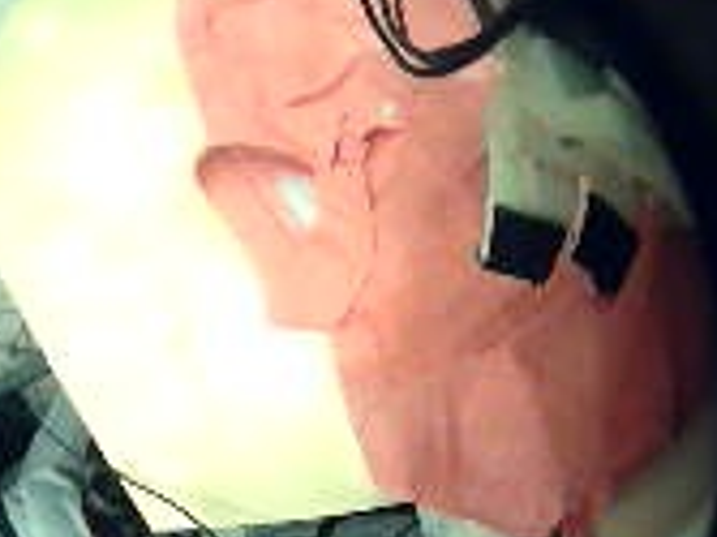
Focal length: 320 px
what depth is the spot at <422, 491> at 28.1cm
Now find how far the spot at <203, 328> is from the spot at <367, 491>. 22.7cm
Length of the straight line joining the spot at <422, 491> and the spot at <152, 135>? 40.9cm
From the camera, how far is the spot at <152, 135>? 26.9cm
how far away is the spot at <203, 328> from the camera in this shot 27.8cm
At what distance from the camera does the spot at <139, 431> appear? 28.4cm
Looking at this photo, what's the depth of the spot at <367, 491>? 28.7cm
